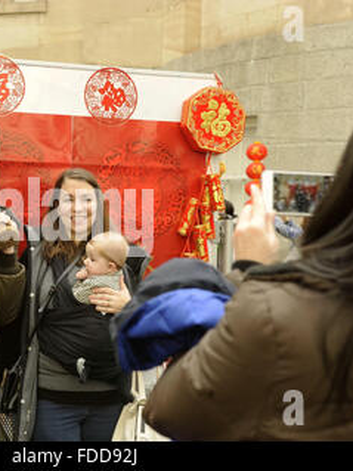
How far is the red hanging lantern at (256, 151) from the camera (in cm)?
334.0
